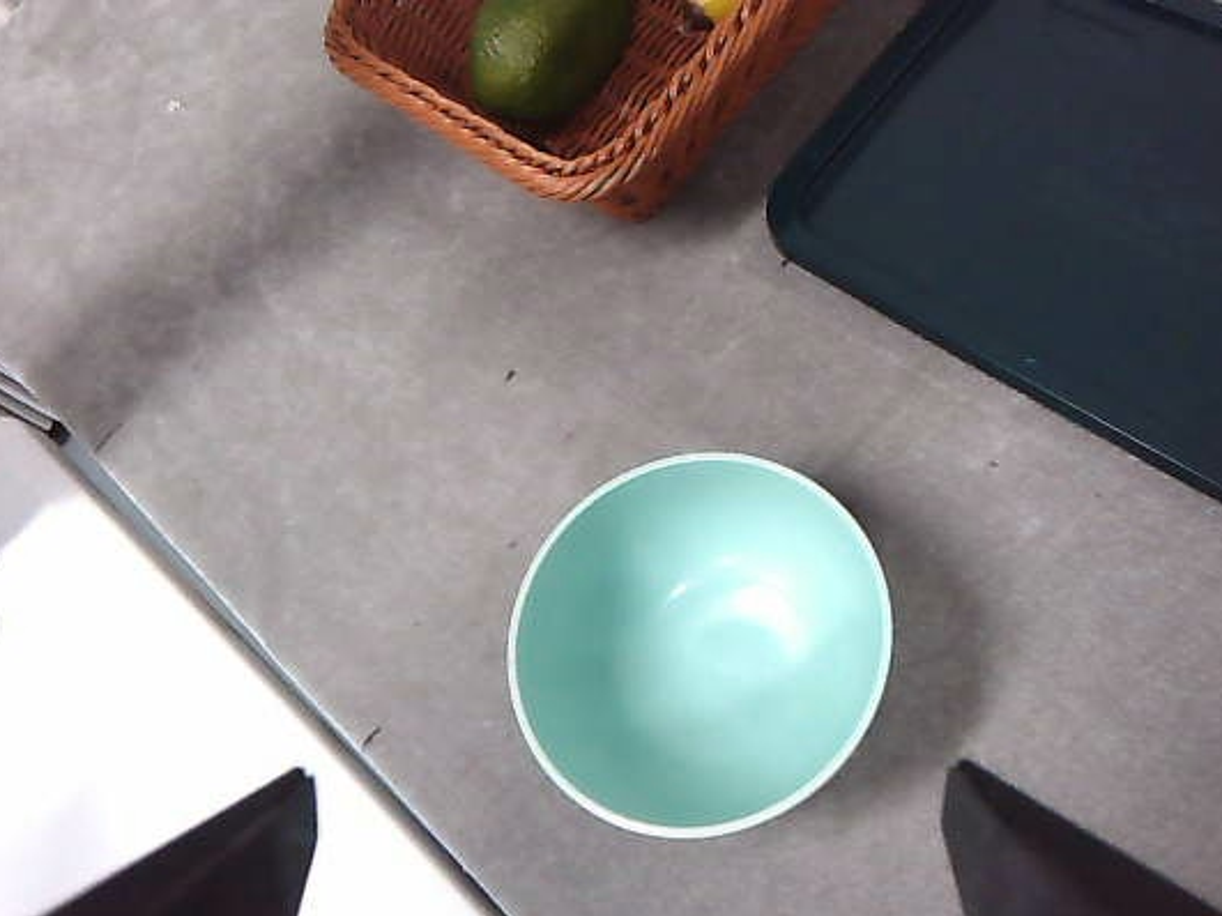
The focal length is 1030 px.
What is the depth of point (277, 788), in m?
0.12
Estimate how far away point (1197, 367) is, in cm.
34.1
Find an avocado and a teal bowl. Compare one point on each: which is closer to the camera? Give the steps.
Avocado: at (541, 44), depth ≈ 41.7 cm
Teal bowl: at (700, 643), depth ≈ 36.4 cm
Compare the depths: 36.4 < 41.7
Answer: teal bowl
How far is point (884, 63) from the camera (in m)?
0.42
